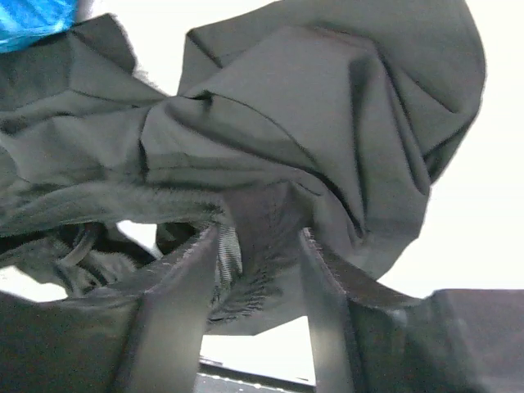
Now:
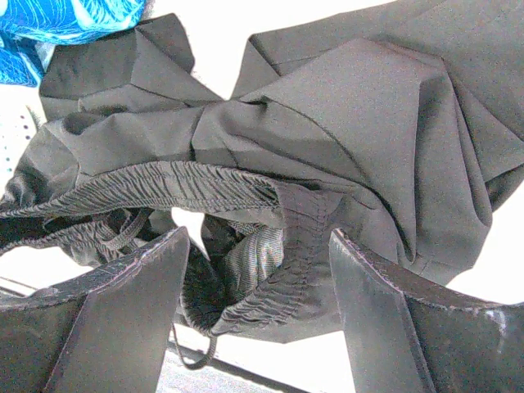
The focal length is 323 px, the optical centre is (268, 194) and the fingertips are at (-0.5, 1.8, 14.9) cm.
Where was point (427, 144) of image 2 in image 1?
[365, 123]
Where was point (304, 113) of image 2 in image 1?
[247, 104]
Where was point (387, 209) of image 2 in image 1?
[333, 191]
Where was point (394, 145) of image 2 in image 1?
[332, 128]
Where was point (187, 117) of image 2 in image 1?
[134, 117]
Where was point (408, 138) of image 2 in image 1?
[346, 120]
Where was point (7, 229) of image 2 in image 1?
out of view
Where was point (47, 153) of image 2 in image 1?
out of view
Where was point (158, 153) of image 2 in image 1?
[106, 156]
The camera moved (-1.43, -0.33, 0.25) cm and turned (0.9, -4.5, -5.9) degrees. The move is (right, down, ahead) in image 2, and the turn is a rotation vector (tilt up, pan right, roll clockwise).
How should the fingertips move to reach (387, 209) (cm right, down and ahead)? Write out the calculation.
Same point in image 1: (333, 191)
Lens distortion: small
Corrected for the turn = (333, 191) rotated by (-0.9, 4.5, 5.9) degrees = (360, 204)
Parallax in x = 360 − 387 = -27 px
Pixels from centre = 360 − 268 = 92 px
Depth = (focal length × move right − pixels from centre × move ahead) ÷ parallax = (323 × (-1.43) − 92 × 0.25) ÷ (-27) = (-461.89 − 23) ÷ (-27) = -484.89 ÷ (-27) = 18.0 cm
Right of the camera = (x − centre x) × depth ÷ focal length = (387 − 268) × 18.0 ÷ 323 = 6.6 cm
Down from the camera = (y − centre y) × depth ÷ focal length = (209 − 194) × 18.0 ÷ 323 = 0.8 cm
Offset = (right, down, depth) − fingertips = (6.6, 0.8, 18.0) − (-0.5, 1.8, 14.9) = (7.1, -1.0, 3.1) cm
Between the fingers? no
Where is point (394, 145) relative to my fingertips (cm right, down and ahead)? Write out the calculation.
Same point in image 1: (332, 128)
Lens distortion: small
Corrected for the turn = (332, 128) rotated by (-0.9, 4.5, 5.9) degrees = (365, 140)
Parallax in x = 365 − 394 = -29 px
Pixels from centre = 365 − 268 = 97 px
Depth = (focal length × move right − pixels from centre × move ahead) ÷ parallax = (323 × (-1.43) − 97 × 0.25) ÷ (-29) = (-461.89 − 24.25) ÷ (-29) = -486.14 ÷ (-29) = 16.8 cm
Right of the camera = (x − centre x) × depth ÷ focal length = (394 − 268) × 16.8 ÷ 323 = 6.6 cm
Down from the camera = (y − centre y) × depth ÷ focal length = (145 − 194) × 16.8 ÷ 323 = -2.5 cm
Offset = (right, down, depth) − fingertips = (6.6, -2.5, 16.8) − (-0.5, 1.8, 14.9) = (7.1, -4.3, 1.9) cm
Between the fingers? no
